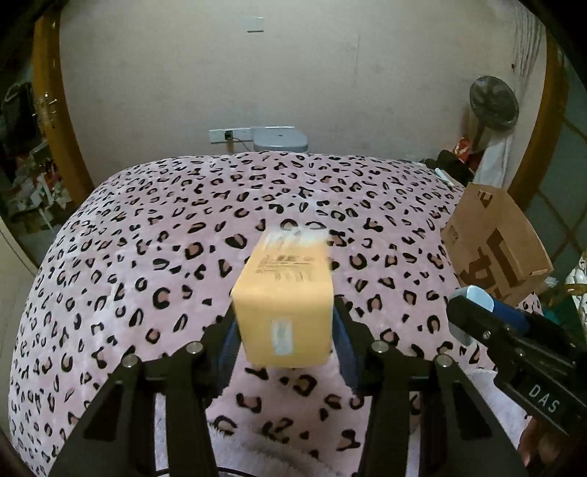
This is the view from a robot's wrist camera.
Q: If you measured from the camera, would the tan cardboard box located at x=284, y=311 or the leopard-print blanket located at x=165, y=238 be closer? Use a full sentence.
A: Looking at the tan cardboard box located at x=284, y=311 and the leopard-print blanket located at x=165, y=238, what sits nearer the lens is the tan cardboard box.
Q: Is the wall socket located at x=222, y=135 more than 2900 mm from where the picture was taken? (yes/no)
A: no
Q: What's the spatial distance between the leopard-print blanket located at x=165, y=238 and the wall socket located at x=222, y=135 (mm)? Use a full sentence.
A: The vector from the leopard-print blanket located at x=165, y=238 to the wall socket located at x=222, y=135 has a length of 1028 mm.
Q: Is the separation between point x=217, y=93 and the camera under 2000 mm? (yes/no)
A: yes
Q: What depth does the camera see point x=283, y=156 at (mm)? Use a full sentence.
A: From the lens, point x=283, y=156 is about 663 mm away.
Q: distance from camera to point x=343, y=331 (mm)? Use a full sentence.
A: The distance from the camera to point x=343, y=331 is 88 mm.
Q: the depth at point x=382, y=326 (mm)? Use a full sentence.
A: Relative to the camera, point x=382, y=326 sits at a depth of 307 mm.
